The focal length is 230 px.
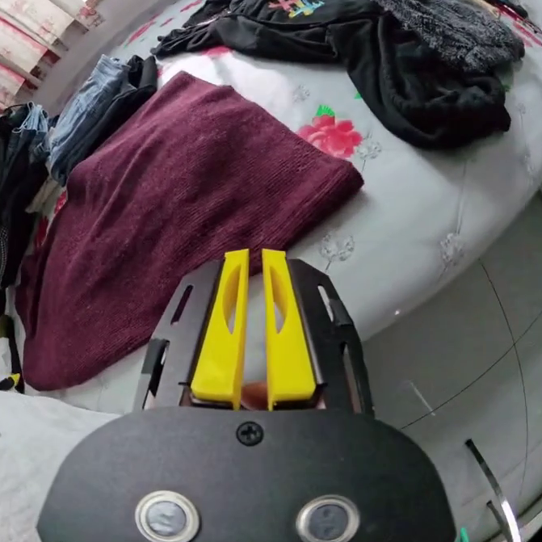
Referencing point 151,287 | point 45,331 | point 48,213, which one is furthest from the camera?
point 48,213

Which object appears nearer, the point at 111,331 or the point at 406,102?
the point at 406,102

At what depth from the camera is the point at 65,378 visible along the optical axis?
31.9cm

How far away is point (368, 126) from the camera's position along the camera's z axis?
0.814 ft

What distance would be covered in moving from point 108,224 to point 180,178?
0.17m

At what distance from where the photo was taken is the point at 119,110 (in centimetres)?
41.1

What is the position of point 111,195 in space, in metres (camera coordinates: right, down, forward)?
(-0.304, -0.143, 0.350)

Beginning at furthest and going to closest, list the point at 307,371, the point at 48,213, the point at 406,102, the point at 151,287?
the point at 48,213 > the point at 151,287 > the point at 406,102 > the point at 307,371

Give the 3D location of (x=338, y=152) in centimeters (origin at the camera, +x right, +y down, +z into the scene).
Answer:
(8.8, -14.5, 25.5)

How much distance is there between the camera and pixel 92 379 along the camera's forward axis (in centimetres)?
30.0

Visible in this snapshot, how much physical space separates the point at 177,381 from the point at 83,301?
0.41 metres

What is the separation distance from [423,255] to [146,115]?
55.7 centimetres

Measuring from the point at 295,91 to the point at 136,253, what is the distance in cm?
35.7

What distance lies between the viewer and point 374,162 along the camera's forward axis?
238mm

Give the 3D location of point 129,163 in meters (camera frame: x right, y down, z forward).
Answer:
(-0.265, -0.204, 0.347)

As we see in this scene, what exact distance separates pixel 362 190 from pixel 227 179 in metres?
0.17

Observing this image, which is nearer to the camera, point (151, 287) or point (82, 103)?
point (151, 287)

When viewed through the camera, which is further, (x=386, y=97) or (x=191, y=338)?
(x=386, y=97)

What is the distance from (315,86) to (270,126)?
12.0 centimetres

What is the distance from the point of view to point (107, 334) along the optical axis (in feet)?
0.95

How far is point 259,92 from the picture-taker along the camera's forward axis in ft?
1.04

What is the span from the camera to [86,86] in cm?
41.7

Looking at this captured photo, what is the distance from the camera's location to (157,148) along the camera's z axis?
332mm
